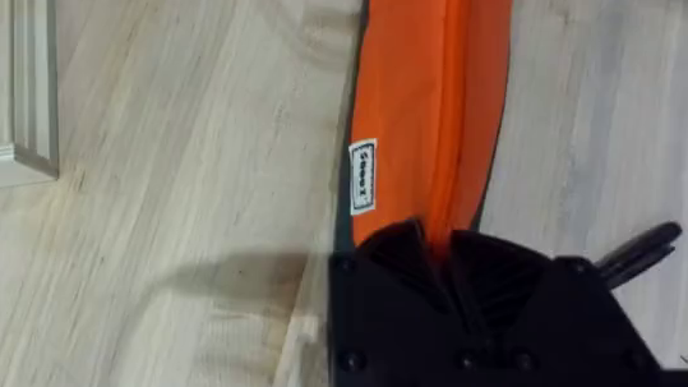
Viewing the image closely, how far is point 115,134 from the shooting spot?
28.5 centimetres

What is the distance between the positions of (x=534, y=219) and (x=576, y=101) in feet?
0.269

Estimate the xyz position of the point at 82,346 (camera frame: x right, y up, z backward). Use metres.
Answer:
(-0.149, -0.087, -0.255)

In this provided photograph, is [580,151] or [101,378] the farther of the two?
[580,151]

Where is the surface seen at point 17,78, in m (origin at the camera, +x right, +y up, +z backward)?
(-0.196, 0.069, -0.271)

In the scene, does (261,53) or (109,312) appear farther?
(261,53)

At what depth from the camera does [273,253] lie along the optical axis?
0.892ft

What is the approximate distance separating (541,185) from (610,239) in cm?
5.0

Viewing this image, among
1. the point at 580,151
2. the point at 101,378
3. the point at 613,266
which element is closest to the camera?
the point at 101,378

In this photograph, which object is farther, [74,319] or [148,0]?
[148,0]

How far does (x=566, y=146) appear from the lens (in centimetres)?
29.6

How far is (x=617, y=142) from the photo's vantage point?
298 mm

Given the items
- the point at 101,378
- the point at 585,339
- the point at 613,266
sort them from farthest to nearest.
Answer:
the point at 613,266 > the point at 101,378 > the point at 585,339

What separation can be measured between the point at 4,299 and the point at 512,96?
1.084 feet

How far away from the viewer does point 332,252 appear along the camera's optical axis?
0.271 meters

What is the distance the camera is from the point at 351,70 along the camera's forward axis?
0.988 feet

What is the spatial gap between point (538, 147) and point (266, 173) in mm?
168

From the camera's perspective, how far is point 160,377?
253mm

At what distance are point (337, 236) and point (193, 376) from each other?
114 millimetres

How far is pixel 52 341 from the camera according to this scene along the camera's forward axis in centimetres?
25.5

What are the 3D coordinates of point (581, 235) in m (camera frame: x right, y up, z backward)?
(0.140, -0.025, -0.283)

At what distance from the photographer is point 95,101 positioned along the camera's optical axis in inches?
11.39

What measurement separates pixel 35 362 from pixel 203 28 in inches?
8.89
